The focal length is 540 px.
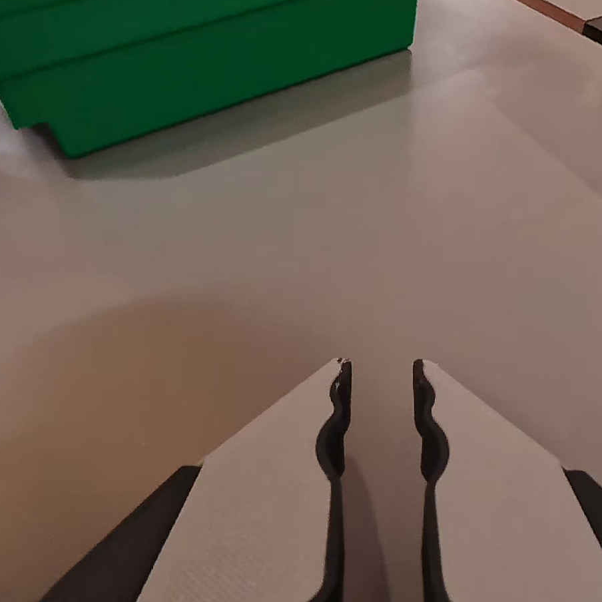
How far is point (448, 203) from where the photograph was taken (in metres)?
0.307

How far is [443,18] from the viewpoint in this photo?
49.4cm

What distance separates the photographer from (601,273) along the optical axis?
25.1cm

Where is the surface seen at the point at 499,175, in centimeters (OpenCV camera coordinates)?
(11.9, -7.0, 32.1)

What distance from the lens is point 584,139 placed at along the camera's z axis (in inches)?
13.37

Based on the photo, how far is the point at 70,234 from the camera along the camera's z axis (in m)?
0.324

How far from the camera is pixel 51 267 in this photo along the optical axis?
1.002ft

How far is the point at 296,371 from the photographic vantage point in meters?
0.232

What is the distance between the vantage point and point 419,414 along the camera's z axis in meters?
0.121

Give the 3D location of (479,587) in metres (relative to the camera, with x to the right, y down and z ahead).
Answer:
(0.024, 0.039, 0.064)

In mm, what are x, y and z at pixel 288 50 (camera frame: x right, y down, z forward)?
(-1, -158, 406)

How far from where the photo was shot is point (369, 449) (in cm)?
19.7
